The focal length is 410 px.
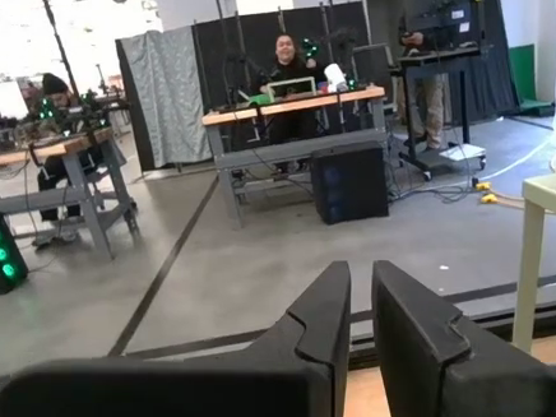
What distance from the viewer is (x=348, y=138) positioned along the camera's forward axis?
269.5cm

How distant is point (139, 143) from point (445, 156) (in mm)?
3781

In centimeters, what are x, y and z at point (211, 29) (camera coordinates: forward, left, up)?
(411.6, 64.5, 175.0)

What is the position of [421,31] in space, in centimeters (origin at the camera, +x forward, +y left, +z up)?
(312.5, -112.5, 139.1)

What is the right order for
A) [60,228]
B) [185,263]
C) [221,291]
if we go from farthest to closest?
[60,228], [185,263], [221,291]

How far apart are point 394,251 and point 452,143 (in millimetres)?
1820

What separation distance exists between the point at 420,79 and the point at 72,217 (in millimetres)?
2976

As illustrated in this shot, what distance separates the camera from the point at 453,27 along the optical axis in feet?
10.146

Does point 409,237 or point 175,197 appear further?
point 175,197

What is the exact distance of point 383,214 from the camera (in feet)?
8.951

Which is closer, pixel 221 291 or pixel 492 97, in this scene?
pixel 221 291

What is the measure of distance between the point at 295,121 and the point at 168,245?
1.279m

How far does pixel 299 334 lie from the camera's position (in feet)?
0.218

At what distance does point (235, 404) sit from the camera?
3.6 centimetres

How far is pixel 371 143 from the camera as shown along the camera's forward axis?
264.3 cm

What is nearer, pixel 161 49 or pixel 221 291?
pixel 221 291

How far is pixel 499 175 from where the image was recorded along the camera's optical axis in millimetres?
2887

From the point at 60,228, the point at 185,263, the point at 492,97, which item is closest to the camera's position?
the point at 185,263

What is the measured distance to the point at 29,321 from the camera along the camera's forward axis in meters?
2.315

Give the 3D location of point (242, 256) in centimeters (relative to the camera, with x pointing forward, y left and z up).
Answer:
(258.9, 20.9, -29.9)

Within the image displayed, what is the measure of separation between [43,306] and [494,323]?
2.591 m

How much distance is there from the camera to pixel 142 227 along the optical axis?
3471mm

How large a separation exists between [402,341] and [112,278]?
280.1cm
